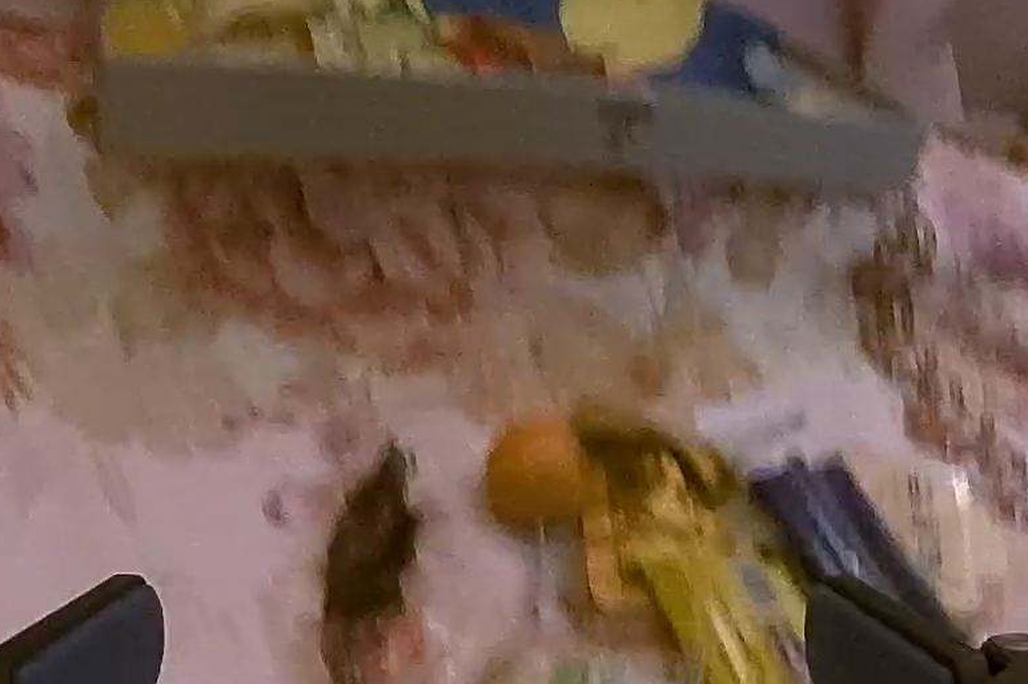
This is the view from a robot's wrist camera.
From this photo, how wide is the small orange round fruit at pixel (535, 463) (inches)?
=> About 1.2 inches across.
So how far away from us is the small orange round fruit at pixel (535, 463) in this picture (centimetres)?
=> I'd estimate 30.0 centimetres.
